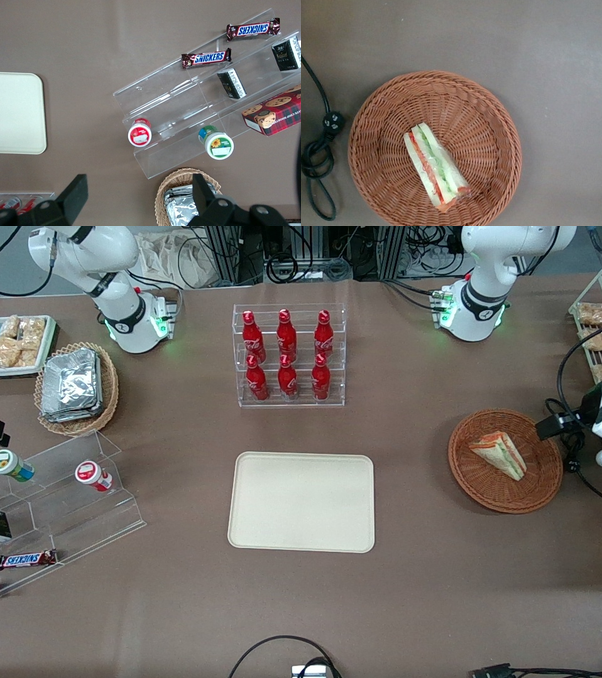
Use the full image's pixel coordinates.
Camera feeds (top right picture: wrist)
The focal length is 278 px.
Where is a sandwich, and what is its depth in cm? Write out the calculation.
Position in the image: (435, 165)
Edge pixels: (419, 175), (449, 155)
Size in the image = sqrt((449 - 419)^2 + (175 - 155)^2) = 36 px
True size ≈ 5.8 cm
Distance from the camera = focal length * true size / size in the image = 278 * 5.8 / 36 = 44.8 cm
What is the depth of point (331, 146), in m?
0.527
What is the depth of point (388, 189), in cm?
52.3
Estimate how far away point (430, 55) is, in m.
0.471
